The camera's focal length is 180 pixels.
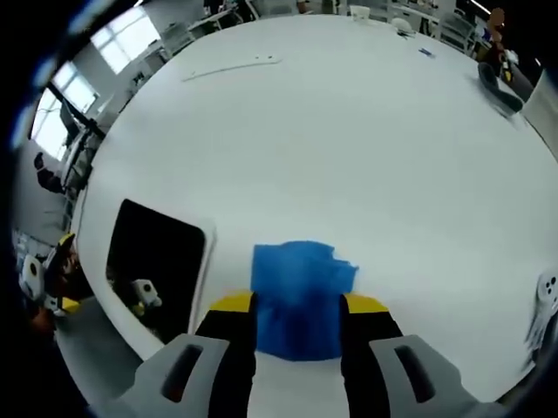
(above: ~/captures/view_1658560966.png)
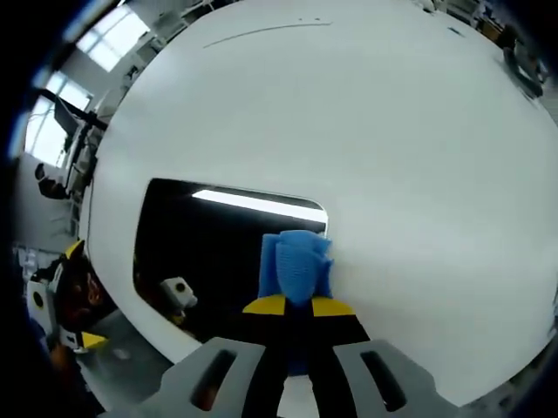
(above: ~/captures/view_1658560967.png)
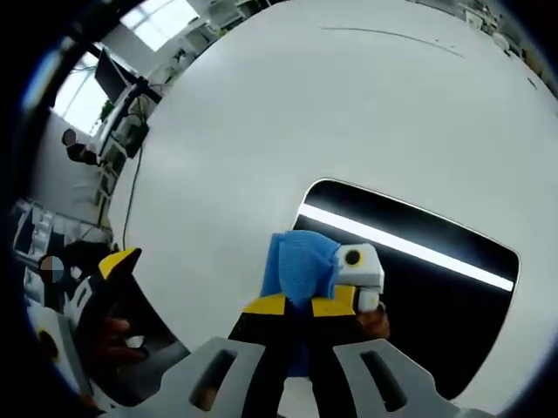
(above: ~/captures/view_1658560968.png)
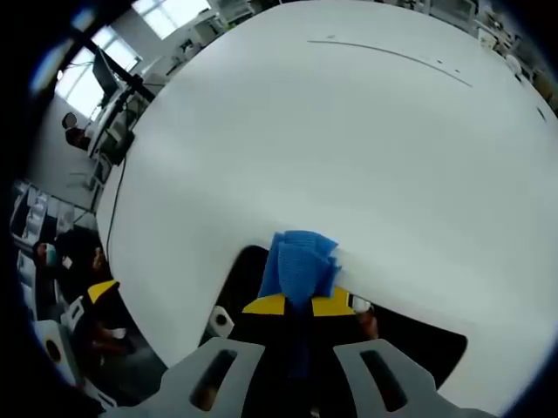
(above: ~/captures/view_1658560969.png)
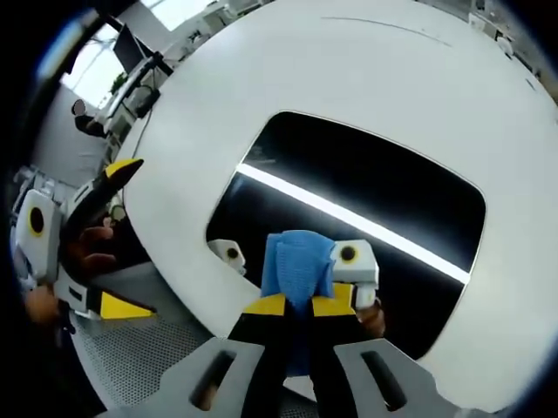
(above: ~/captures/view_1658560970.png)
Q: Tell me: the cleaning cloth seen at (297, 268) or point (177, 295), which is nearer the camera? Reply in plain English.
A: The cleaning cloth seen at (297, 268), by the look of it.
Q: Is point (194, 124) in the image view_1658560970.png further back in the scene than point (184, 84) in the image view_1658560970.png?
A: no
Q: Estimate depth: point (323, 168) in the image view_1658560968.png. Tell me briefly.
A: 15.4cm or so.
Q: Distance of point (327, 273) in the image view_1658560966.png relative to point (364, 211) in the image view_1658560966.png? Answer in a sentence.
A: It comes to 6.9cm.
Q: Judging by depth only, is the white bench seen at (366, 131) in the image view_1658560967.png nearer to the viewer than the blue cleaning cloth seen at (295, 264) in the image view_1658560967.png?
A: no
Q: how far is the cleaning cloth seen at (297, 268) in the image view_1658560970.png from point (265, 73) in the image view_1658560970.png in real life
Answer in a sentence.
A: They're about 26.6cm apart.
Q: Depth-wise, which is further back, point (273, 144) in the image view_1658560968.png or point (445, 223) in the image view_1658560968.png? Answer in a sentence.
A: My answer is point (273, 144) in the image view_1658560968.png.
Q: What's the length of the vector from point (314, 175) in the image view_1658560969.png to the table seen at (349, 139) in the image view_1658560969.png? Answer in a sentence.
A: That's roughly 5.0cm.
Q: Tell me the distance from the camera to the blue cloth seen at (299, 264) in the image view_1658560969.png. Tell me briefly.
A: Roughly 10.5cm from the viewpoint.
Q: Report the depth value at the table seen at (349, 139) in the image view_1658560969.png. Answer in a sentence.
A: The camera is 15.8cm from the table seen at (349, 139) in the image view_1658560969.png.
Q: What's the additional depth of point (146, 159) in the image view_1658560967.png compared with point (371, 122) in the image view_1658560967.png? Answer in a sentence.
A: It's 6.5cm deeper.
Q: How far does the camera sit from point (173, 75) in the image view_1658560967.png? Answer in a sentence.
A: It's about 25.9cm away.
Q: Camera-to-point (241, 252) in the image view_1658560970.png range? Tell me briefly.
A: 15.4cm.
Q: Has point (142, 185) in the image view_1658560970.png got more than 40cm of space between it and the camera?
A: no
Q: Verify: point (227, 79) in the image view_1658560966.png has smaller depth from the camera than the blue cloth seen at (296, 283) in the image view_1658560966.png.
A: no
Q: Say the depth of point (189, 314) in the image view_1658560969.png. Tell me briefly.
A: Approximately 15.6cm.
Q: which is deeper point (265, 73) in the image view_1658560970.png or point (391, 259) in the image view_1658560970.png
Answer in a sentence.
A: It would be point (265, 73) in the image view_1658560970.png.
